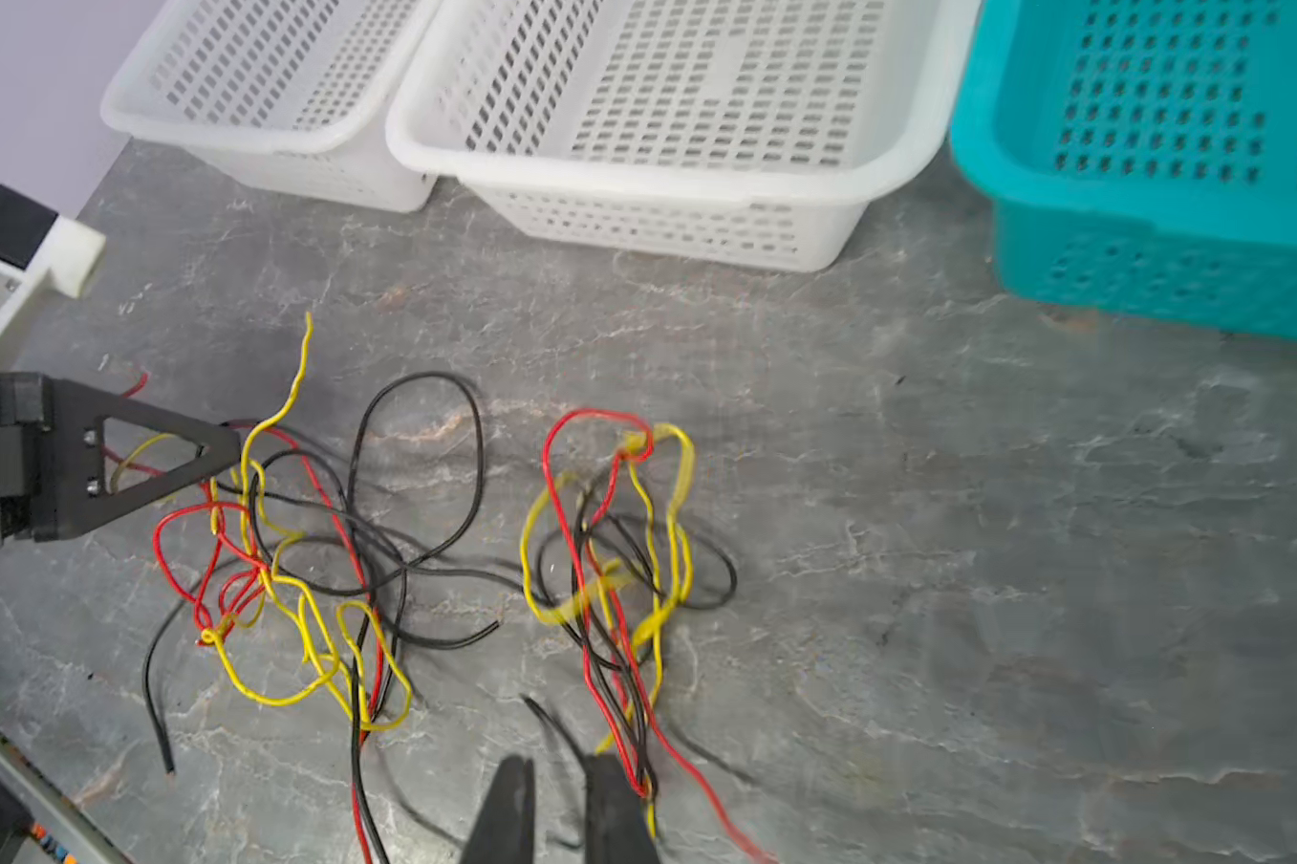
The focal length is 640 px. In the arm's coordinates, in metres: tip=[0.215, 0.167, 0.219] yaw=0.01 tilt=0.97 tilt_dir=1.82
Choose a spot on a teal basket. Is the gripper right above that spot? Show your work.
Teal basket: pixel (1212, 109)
Spot straight below the gripper: (712, 771)
Gap right in the picture ≈ 0.265 m
Gap up in the picture ≈ 0.262 m
Picture right, in the arm's axes = (cos(yaw), sin(yaw)) = (cos(0.01), sin(0.01)) = (1.000, 0.010)
Picture up, in the arm's axes = (-sin(yaw), cos(yaw)) = (-0.010, 1.000)
Move = gap right × picture right + gap up × picture up = 0.265 × (1.000, 0.010) + 0.262 × (-0.010, 1.000) = (0.262, 0.265) m
Target = tip + move = (0.215, 0.167) + (0.262, 0.265) = (0.477, 0.432) m
Length of the move = √(0.262² + 0.265²) = 0.373 m
Lined up (within 0.02 m)? 0.373 ≥ 0.02, so no
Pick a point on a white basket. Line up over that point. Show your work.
White basket: pixel (683, 77)
Spot straight below the gripper: (712, 771)
Gap right in the picture ≈ 0.025 m (as if seen from straight overhead; perspective puts the point's pixel left of the landing spot)
Gap up in the picture ≈ 0.380 m
Picture right, in the arm's axes = (cos(yaw), sin(yaw)) = (cos(0.01), sin(0.01)) = (1.000, 0.010)
Picture up, in the arm's axes = (-sin(yaw), cos(yaw)) = (-0.010, 1.000)
Move = gap right × picture right + gap up × picture up = 0.025 × (1.000, 0.010) + 0.380 × (-0.010, 1.000) = (0.021, 0.380) m
Target = tip + move = (0.215, 0.167) + (0.021, 0.380) = (0.236, 0.547) m
Length of the move = √(0.021² + 0.380²) = 0.381 m
Lined up to begin with (within 0.02 m)? 0.381 ≥ 0.02, so no
